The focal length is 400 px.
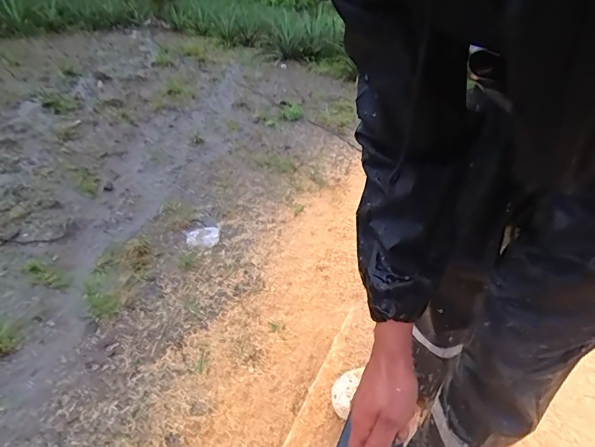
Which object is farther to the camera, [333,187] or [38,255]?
[333,187]

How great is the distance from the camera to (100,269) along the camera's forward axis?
5.136 feet

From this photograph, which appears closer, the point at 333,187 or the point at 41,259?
the point at 41,259

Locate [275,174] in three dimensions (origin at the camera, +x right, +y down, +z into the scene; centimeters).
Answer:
(-12.8, -28.7, 238.9)

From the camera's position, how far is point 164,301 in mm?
1459

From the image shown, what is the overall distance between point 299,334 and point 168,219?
3.021ft

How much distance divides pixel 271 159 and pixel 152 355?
1605mm

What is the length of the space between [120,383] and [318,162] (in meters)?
1.911

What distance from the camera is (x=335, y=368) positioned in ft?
3.552

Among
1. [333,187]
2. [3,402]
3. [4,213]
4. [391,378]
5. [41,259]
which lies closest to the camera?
[391,378]

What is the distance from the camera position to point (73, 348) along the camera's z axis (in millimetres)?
1256

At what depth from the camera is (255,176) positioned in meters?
2.375

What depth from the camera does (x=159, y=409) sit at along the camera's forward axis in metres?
1.106

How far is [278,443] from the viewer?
1.026 m

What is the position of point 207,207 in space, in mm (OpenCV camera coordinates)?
(-454, -79, 2041)

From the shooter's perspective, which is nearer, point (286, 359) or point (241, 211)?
point (286, 359)

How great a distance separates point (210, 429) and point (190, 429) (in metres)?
0.055

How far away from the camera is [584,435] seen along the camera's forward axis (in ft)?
3.798

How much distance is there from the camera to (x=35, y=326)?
130.7 cm

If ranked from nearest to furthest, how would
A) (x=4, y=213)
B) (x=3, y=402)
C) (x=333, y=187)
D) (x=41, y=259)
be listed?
(x=3, y=402) → (x=41, y=259) → (x=4, y=213) → (x=333, y=187)

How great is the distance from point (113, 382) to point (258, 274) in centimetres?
64.6

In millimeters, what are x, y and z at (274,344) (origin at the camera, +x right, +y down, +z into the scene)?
(-76, 396, 1325)

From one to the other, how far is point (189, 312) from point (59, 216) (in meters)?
0.950
